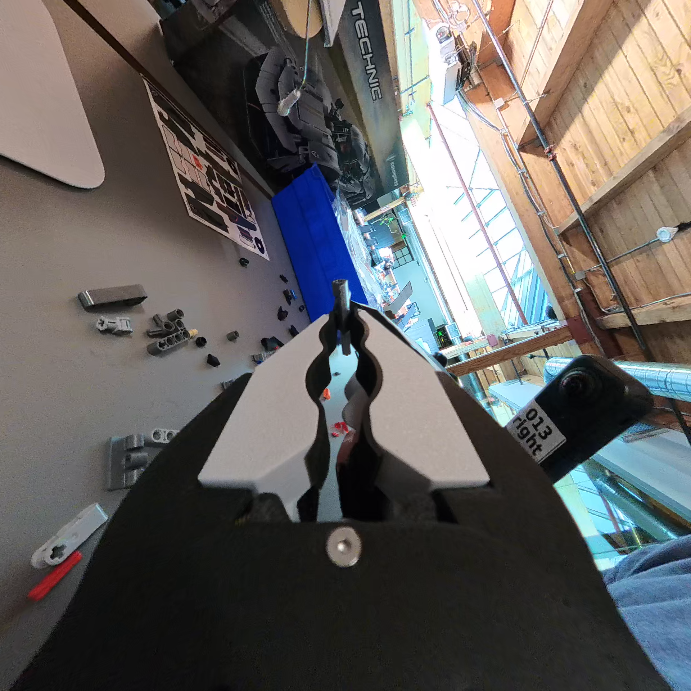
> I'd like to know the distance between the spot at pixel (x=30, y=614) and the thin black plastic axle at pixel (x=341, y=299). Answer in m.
0.158 meters.
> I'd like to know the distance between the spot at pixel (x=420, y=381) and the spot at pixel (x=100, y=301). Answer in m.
0.170 meters.
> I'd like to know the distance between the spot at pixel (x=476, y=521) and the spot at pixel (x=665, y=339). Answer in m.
4.476 meters.
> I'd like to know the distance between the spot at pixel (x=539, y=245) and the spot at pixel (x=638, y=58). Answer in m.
1.785 meters.
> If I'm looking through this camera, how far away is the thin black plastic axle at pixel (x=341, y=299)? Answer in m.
0.133 meters.
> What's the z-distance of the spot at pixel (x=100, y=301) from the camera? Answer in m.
0.154 meters.
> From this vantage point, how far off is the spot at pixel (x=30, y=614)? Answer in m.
0.099 meters.
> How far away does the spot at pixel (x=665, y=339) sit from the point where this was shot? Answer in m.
3.040 meters.
